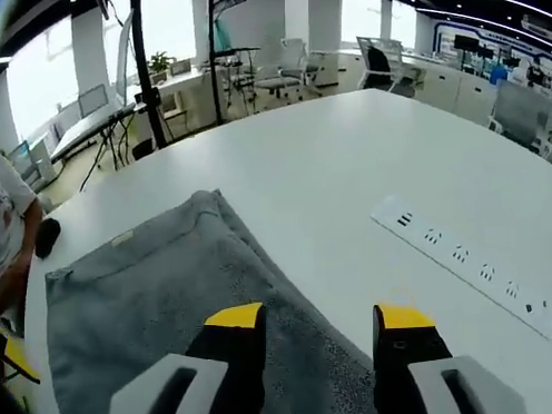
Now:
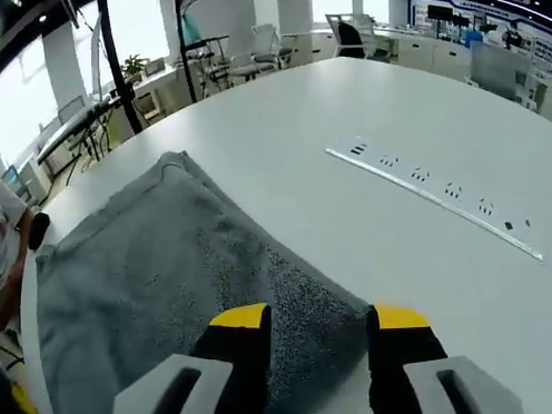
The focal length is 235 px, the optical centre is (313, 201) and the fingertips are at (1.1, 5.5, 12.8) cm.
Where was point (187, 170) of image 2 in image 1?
[224, 220]
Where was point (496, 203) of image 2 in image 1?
[521, 284]
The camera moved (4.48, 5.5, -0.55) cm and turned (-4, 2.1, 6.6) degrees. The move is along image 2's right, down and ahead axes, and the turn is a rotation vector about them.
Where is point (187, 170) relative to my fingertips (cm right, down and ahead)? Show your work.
Same point in image 1: (224, 220)
Lens distortion: too large to triangulate
Depth ≈ 28.5 cm
Right of the camera ≈ -17.2 cm
Down from the camera ≈ -4.1 cm
Offset = (right, down, depth) - fingertips = (-17.2, -4.1, 28.5) - (1.1, 5.5, 12.8) = (-18.3, -9.6, 15.7) cm
Between the fingers? no
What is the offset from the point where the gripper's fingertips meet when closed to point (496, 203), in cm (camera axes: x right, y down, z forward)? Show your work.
Same point in image 1: (521, 284)
Lens distortion: too large to triangulate
Depth ≈ 20.4 cm
Right of the camera ≈ 20.4 cm
Down from the camera ≈ 0.2 cm
Offset = (right, down, depth) - fingertips = (20.4, 0.2, 20.4) - (1.1, 5.5, 12.8) = (19.3, -5.3, 7.6) cm
Between the fingers? no
